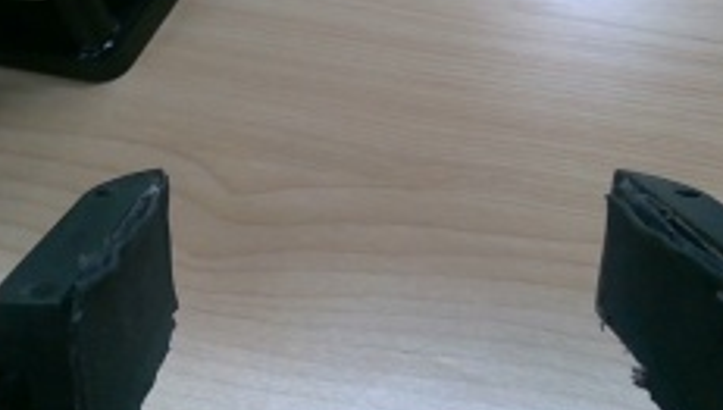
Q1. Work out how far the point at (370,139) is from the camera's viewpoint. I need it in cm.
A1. Approximately 23.0 centimeters

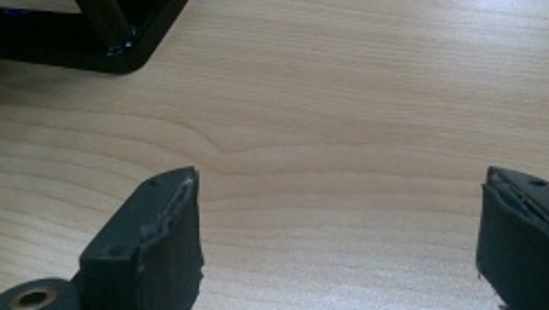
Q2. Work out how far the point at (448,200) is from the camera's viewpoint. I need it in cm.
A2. Approximately 17.7 centimeters

